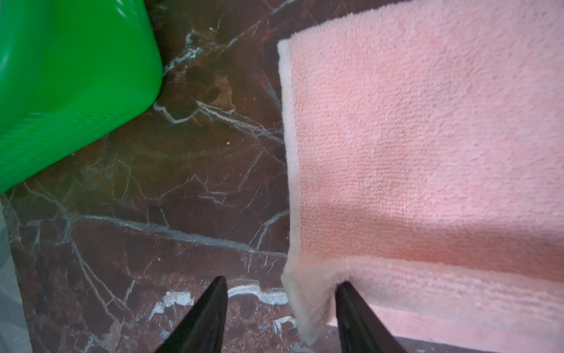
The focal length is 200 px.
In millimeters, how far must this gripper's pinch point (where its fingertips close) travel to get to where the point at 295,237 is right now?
41

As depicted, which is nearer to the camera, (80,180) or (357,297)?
(357,297)

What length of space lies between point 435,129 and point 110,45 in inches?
7.23

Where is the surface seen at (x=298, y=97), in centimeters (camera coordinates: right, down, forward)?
(1.2, -4.8, 13.0)

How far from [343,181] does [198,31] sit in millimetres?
157

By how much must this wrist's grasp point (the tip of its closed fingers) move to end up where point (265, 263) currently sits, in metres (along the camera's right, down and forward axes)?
(-0.012, 0.012, 0.058)

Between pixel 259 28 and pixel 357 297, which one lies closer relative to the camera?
pixel 357 297

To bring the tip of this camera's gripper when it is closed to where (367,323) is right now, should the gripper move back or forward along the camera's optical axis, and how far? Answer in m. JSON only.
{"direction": "back", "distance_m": 0.030}

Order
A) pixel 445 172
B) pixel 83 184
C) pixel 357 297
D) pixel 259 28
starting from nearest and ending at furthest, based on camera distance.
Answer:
pixel 357 297
pixel 445 172
pixel 259 28
pixel 83 184

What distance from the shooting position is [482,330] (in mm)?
111

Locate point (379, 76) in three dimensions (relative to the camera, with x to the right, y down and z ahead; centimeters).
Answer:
(5.6, -5.3, 11.2)

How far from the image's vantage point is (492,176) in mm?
96

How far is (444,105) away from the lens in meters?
0.103

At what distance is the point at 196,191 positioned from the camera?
0.543 ft

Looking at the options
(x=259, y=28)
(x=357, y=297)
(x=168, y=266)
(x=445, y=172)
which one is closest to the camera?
(x=357, y=297)

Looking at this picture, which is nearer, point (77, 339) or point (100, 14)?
point (100, 14)

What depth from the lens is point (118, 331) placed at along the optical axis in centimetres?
19.5

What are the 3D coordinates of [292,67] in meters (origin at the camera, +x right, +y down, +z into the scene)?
(0.008, -0.066, 0.130)

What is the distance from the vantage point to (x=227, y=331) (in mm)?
163

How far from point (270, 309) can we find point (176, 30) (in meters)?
0.223

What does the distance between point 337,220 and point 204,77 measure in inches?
5.62

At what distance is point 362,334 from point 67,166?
0.947 feet

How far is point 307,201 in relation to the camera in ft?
0.434

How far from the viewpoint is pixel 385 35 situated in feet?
0.360

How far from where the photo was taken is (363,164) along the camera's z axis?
119 mm

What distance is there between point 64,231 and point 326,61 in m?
0.296

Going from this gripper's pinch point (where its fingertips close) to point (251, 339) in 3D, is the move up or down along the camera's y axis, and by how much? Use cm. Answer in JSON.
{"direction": "down", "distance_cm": 7.1}
